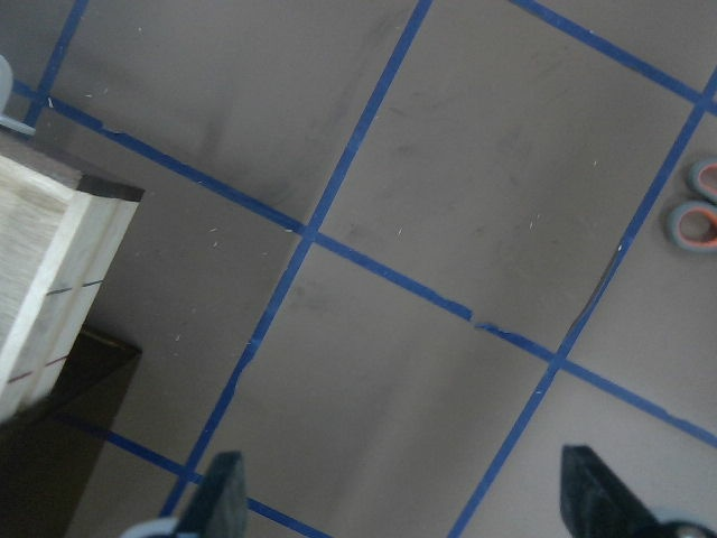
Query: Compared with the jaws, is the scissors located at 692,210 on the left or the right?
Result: right
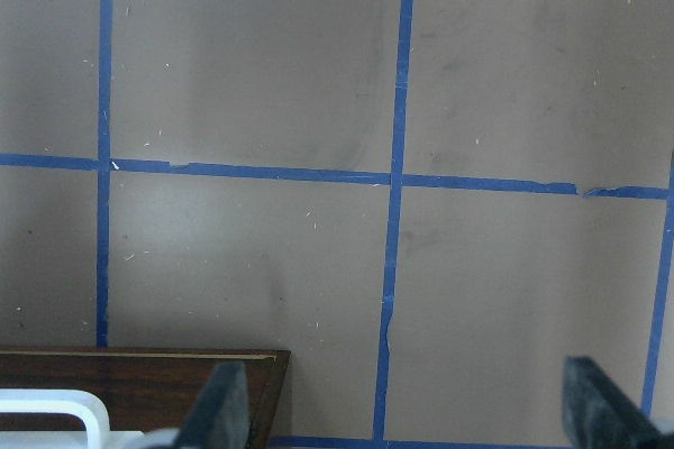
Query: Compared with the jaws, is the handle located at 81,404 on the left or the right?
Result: left
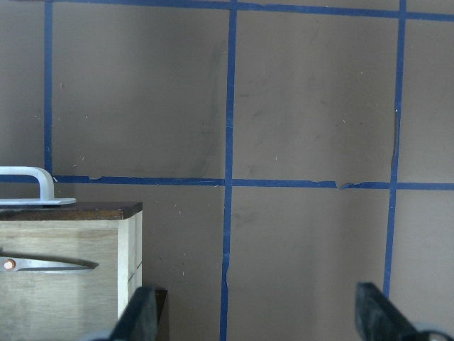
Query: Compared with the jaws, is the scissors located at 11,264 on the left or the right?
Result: left
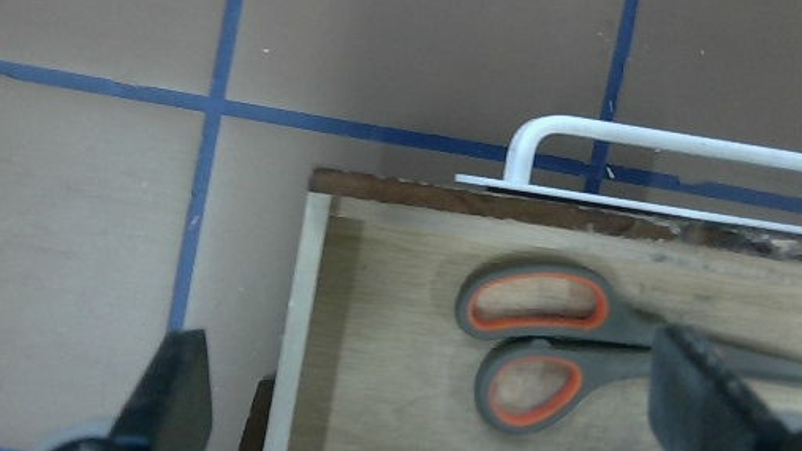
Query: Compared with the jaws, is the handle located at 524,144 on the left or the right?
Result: right
